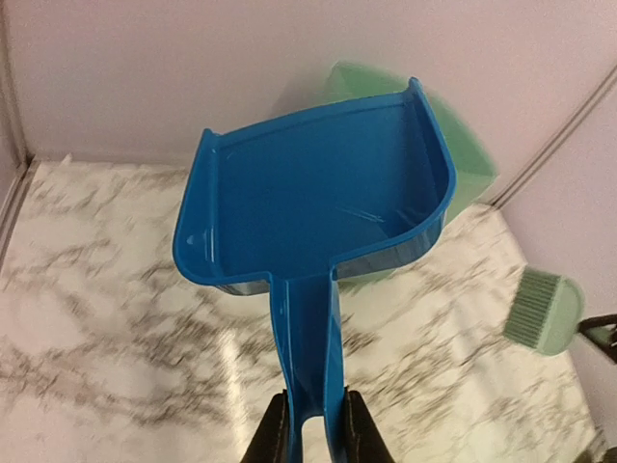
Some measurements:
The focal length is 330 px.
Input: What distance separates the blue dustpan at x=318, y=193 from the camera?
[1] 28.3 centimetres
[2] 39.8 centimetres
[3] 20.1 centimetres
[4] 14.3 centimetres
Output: 4
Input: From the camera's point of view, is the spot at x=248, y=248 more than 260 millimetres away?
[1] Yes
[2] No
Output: 2
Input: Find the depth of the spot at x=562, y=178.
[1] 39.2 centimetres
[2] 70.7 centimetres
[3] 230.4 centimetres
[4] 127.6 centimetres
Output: 2
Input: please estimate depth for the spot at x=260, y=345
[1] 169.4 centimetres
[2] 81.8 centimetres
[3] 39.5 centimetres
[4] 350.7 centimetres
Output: 3
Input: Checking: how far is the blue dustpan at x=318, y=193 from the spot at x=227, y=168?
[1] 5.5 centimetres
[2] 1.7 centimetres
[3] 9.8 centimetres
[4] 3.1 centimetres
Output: 1
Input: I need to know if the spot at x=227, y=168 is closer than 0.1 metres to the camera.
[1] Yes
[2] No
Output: 2
